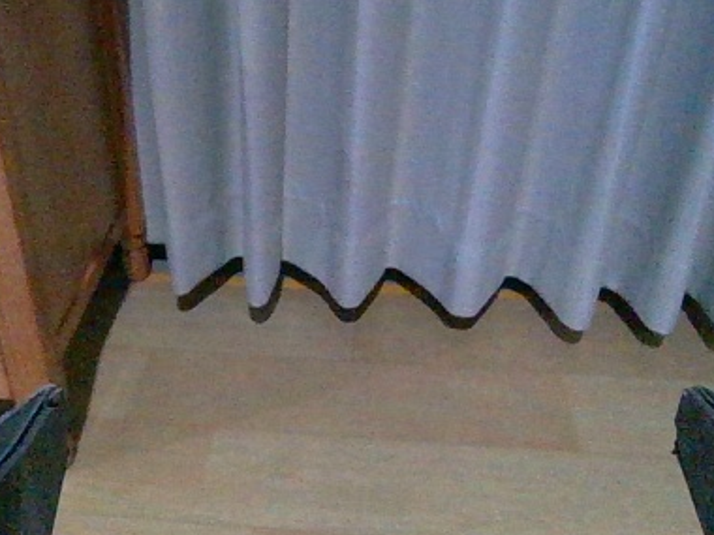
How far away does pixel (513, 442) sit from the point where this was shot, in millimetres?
That's 859 millimetres.
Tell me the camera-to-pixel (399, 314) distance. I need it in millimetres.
1061 millimetres from the camera.
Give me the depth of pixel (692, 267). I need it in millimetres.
Roughly 966 millimetres.
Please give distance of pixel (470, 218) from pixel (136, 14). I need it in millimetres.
449 millimetres
